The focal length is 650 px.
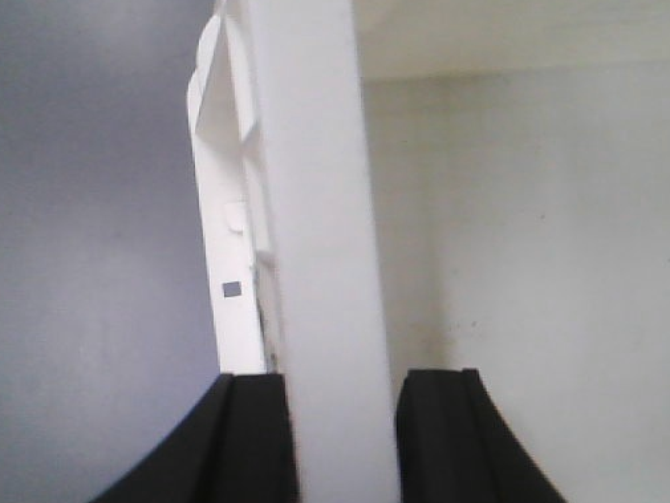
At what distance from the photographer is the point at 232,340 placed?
398 mm

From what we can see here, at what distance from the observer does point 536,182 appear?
33.1cm

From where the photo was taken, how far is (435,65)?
30.9 cm

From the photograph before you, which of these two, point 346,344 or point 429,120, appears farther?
point 429,120

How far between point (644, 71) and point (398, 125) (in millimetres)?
136

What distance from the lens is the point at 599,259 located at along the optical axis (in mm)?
334

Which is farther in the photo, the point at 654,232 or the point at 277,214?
the point at 654,232

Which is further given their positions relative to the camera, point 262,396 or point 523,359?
point 523,359

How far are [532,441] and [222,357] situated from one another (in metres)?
0.198

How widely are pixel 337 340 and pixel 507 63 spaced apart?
266mm

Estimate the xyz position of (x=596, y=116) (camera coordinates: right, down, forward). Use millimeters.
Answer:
(135, -70, 337)

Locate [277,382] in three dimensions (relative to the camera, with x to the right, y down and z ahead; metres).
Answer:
(-0.009, 0.020, 0.101)

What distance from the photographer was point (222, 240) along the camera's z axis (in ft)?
1.356

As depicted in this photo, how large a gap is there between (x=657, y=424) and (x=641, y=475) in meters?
0.027

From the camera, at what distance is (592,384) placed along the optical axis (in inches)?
12.93

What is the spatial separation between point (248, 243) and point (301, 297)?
0.289m

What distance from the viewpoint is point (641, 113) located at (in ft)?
1.122

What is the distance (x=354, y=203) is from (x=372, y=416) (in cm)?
2.8

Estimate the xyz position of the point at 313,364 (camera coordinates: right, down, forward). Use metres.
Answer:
(-0.003, 0.015, 0.086)

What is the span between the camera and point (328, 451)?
0.087 metres

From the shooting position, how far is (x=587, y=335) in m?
0.330
